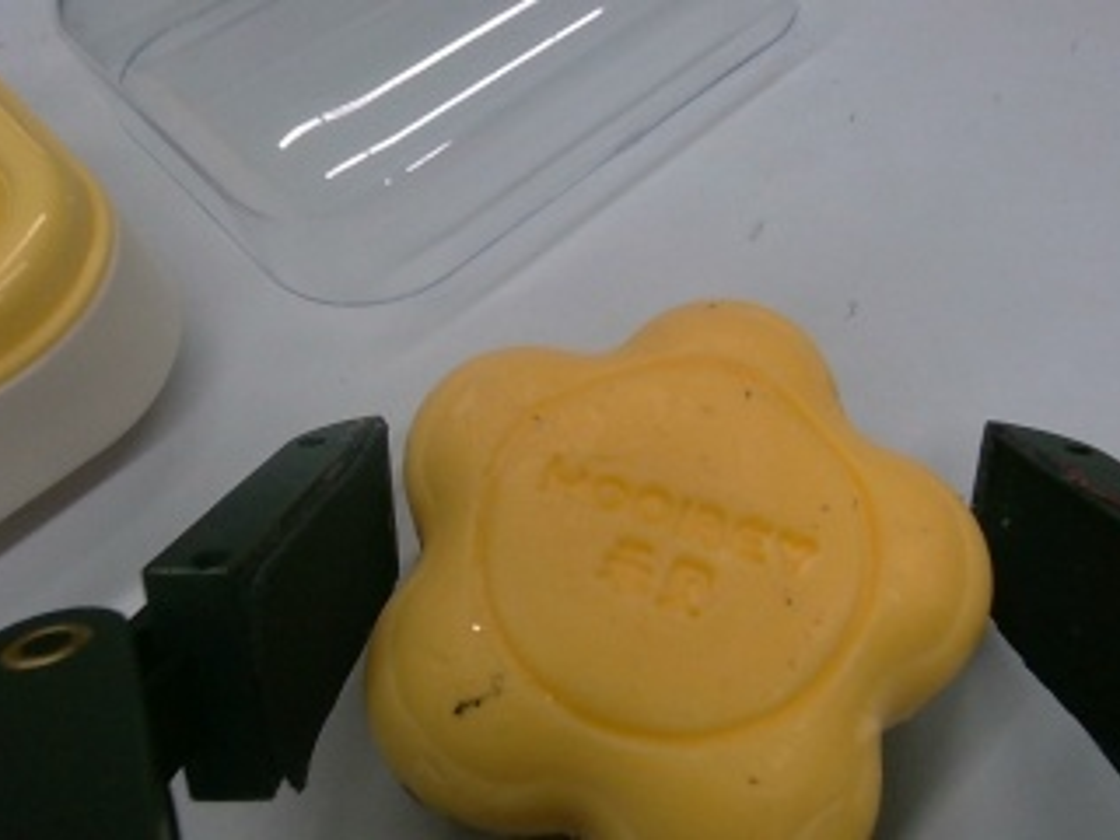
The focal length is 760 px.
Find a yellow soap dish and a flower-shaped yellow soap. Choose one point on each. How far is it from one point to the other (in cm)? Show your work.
Yellow soap dish: pixel (19, 341), depth ≈ 8.7 cm
Flower-shaped yellow soap: pixel (691, 603), depth ≈ 6.9 cm
Offset across the image ≈ 8.0 cm
Depth offset = 8.7 − 6.9 = 1.8 cm
Straight-line distance = √(offset across the image² + depth offset²) = √(8.0² + 1.8²) = 8.2 cm
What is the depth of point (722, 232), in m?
0.135
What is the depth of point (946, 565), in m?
0.072
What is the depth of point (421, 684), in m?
0.068
